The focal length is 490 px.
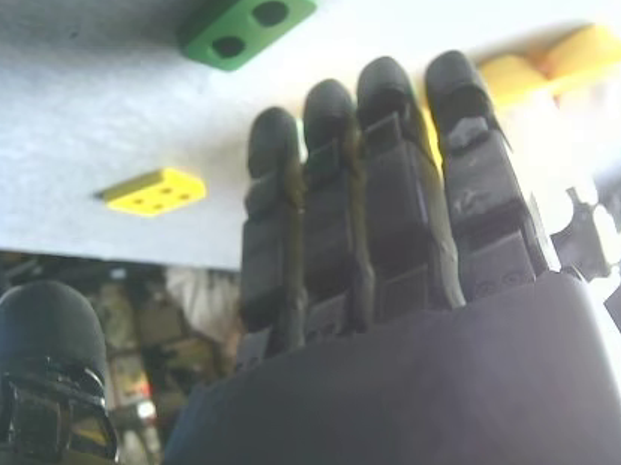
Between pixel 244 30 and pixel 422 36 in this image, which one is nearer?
pixel 244 30

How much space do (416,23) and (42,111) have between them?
0.489 feet

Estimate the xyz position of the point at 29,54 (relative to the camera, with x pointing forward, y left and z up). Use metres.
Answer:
(0.158, 0.088, 0.056)

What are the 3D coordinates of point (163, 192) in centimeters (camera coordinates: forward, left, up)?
(28.2, 8.3, 2.3)

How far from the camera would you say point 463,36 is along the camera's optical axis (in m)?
0.224

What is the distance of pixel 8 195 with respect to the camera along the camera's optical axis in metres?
0.242

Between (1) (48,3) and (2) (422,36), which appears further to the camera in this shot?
(2) (422,36)

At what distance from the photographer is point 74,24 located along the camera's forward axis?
0.498ft

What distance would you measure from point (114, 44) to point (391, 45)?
0.111 m

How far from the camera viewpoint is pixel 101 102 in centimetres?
19.4

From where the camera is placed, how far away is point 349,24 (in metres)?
0.192

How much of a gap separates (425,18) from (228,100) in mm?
88

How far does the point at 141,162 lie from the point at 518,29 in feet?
0.627

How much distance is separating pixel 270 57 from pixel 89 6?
6.9 cm

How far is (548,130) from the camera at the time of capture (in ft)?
0.802

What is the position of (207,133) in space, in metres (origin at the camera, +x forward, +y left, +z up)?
(0.243, 0.050, 0.048)

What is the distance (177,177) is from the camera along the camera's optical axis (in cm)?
27.7

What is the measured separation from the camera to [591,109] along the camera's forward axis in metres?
0.242

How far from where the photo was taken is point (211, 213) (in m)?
0.360

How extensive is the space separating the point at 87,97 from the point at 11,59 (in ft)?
0.105
